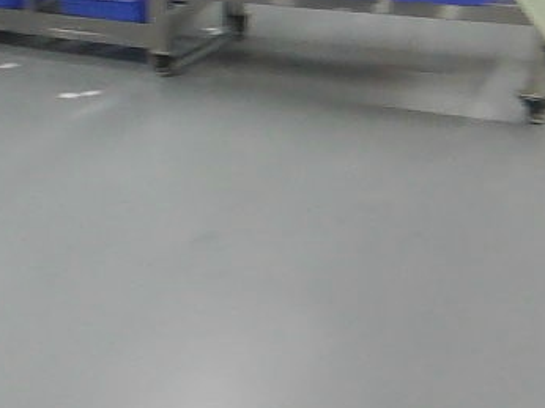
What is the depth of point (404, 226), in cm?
197.7
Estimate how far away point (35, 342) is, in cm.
156.6
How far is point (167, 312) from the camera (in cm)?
168.9
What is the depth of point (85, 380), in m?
1.477
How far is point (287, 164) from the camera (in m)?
2.322
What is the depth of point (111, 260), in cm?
186.8
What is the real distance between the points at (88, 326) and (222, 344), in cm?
30.0
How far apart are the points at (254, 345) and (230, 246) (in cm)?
43.0
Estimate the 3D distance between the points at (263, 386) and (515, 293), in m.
0.624
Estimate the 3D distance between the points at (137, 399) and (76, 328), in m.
0.272
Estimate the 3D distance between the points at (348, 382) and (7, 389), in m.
0.642
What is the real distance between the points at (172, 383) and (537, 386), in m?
0.680
